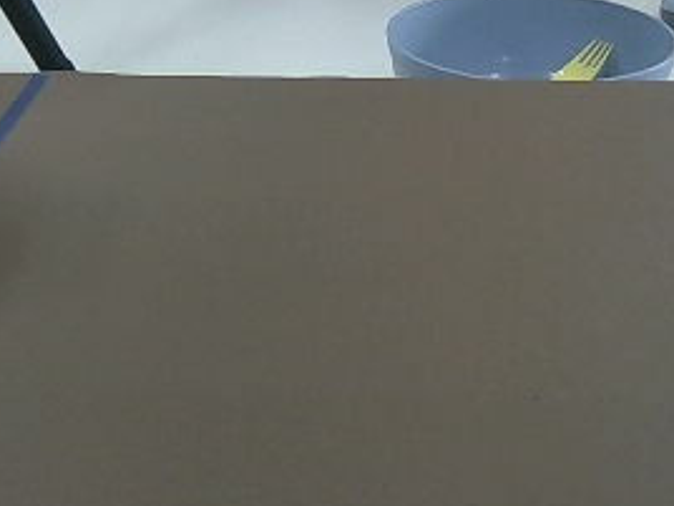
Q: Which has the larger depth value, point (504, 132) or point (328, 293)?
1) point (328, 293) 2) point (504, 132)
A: 2)
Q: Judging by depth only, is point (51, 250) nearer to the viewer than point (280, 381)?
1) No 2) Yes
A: 1)
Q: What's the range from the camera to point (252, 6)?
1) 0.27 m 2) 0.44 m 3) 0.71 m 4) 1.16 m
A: 4)
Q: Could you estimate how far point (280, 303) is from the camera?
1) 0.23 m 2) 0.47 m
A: 2)
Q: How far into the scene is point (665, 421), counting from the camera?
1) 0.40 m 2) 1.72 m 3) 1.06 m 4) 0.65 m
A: 1)
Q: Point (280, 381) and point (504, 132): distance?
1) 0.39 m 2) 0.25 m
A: 2)
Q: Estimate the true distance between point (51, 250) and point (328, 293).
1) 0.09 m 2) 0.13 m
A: 2)
